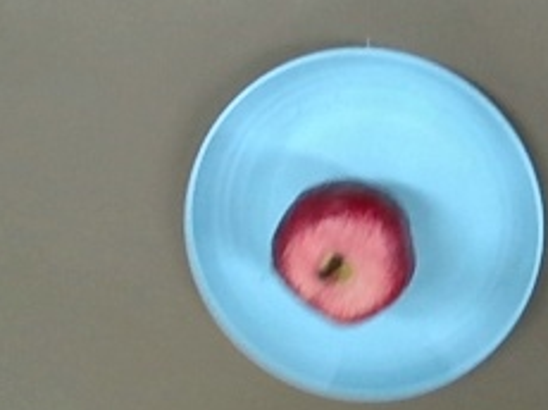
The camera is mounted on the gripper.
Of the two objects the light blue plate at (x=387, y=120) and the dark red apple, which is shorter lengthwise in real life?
dark red apple
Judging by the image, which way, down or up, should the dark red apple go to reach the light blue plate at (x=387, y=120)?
up
